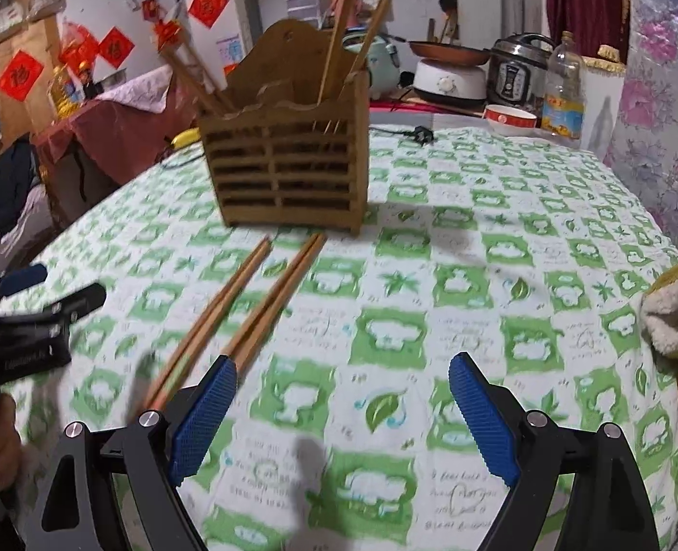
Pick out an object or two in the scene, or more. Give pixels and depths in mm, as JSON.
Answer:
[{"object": "bowl", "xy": [509, 117], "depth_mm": 474}, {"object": "slatted wooden utensil holder", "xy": [290, 172], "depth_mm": 234}, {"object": "oil bottle", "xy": [563, 90], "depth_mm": 423}]

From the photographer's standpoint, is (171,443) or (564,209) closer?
(171,443)

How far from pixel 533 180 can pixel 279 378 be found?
0.393 meters

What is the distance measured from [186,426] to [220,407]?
0.024 metres

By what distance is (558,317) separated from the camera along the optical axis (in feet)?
0.543

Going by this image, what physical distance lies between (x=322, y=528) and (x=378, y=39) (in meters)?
1.001

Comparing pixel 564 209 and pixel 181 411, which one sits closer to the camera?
pixel 181 411

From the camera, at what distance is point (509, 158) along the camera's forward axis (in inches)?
15.19

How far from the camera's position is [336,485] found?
4.39 inches

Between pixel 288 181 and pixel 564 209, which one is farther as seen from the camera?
pixel 564 209

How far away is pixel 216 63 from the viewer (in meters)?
1.891

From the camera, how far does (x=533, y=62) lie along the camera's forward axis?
1.683ft

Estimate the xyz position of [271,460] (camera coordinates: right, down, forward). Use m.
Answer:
(-0.034, 0.091, 0.122)

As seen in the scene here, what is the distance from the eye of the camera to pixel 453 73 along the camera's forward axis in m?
0.627

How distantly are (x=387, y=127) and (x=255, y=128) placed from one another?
0.387 meters

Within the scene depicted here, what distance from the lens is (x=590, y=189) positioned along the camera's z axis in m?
0.314

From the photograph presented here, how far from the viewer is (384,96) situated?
31.18 inches

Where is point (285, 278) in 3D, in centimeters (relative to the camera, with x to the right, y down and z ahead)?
(-3.9, 0.2, 21.6)
